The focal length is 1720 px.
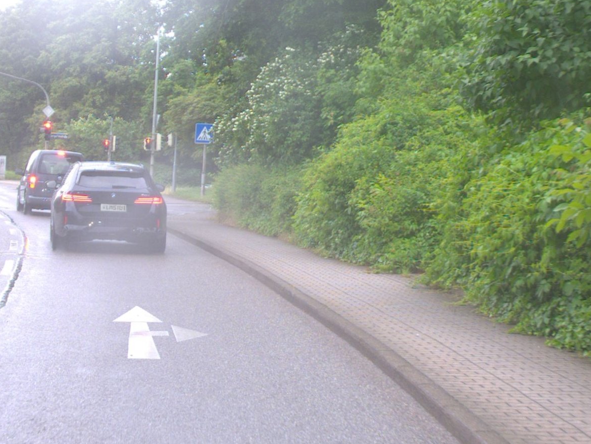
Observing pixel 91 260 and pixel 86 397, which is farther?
pixel 91 260

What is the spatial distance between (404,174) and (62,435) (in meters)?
16.0

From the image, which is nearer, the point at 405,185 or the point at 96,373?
the point at 96,373

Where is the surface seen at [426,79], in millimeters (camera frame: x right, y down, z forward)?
(2023, -2180, 26510)

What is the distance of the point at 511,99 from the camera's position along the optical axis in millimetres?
17652

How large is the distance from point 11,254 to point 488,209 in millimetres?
10107

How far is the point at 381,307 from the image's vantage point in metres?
17.2

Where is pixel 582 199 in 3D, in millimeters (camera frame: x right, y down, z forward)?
(2199, -169, 13187)

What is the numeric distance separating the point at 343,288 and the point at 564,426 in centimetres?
1028

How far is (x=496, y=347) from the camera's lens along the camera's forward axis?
1360cm

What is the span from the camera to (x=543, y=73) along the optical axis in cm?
1565

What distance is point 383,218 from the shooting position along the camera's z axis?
79.2ft

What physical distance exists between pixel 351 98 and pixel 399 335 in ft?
78.5

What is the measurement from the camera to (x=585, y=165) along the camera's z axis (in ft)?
47.1

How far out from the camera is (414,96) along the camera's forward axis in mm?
26505

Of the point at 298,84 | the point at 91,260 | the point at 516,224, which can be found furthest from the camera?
the point at 298,84

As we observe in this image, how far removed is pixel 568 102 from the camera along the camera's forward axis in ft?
52.4

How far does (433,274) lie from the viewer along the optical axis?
2034cm

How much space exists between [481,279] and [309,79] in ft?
64.8

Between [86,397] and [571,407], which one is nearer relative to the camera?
[571,407]

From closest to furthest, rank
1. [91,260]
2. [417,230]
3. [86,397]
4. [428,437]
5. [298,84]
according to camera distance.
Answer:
1. [428,437]
2. [86,397]
3. [417,230]
4. [91,260]
5. [298,84]

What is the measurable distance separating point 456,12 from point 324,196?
3989mm

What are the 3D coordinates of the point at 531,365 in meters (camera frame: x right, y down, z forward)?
(1.71, 1.03, 12.47)
